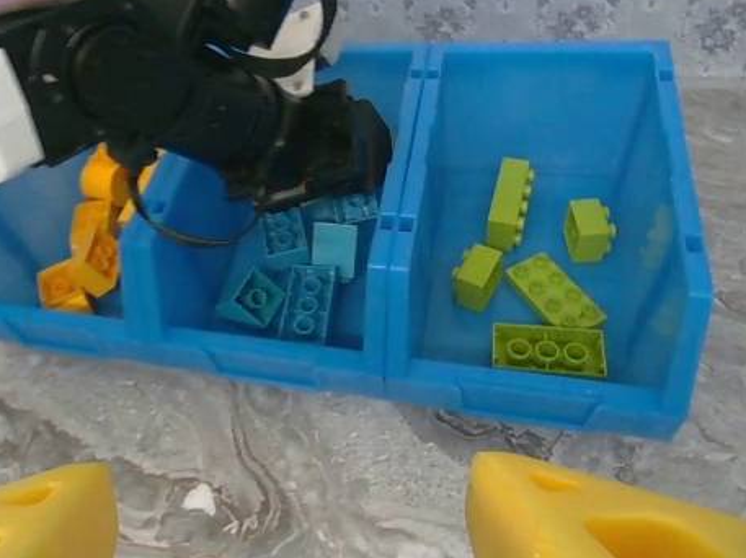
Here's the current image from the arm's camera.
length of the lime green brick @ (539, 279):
6 centimetres
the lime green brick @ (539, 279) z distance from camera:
43 centimetres
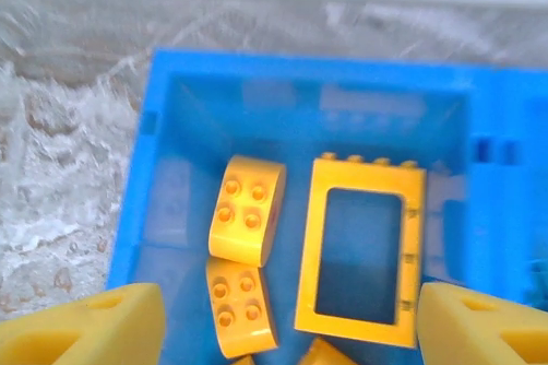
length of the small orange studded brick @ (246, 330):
5 centimetres
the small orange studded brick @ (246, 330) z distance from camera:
25 centimetres
